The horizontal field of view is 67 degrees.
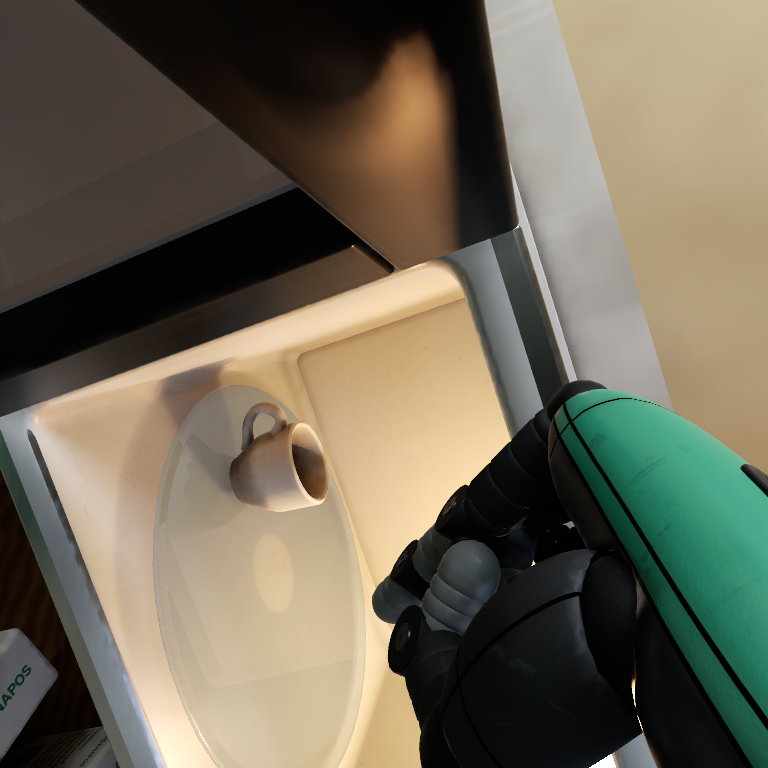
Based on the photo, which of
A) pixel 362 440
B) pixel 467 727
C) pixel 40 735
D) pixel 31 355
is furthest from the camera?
pixel 40 735

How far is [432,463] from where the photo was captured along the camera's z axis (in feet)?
1.909

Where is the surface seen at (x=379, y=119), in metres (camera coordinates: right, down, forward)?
(-0.001, -0.045, 0.099)

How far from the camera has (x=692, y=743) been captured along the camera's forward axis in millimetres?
68

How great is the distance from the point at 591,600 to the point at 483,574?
5.5 centimetres

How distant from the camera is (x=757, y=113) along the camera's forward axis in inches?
31.08

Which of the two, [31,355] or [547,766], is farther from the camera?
[31,355]

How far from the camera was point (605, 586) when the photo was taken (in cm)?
9.0

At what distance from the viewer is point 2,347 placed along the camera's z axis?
18.8cm

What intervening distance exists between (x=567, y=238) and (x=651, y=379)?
0.810 feet

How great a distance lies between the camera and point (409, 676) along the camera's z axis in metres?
0.136

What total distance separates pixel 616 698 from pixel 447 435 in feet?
1.605

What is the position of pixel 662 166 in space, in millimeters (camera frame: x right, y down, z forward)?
(397, -310, 824)

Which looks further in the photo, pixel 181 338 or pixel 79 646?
pixel 79 646

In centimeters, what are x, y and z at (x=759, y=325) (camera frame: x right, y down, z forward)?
(53.8, -8.4, 82.9)

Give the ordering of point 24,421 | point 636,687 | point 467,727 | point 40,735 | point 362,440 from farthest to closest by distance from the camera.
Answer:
1. point 40,735
2. point 362,440
3. point 24,421
4. point 467,727
5. point 636,687

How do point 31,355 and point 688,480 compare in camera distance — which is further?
point 31,355

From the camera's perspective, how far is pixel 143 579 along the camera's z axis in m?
0.325

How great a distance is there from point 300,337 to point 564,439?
0.364m

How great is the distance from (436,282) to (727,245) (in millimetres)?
672

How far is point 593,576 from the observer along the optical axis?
0.304 ft

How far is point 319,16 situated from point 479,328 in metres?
0.168

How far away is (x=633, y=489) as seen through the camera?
0.319 ft
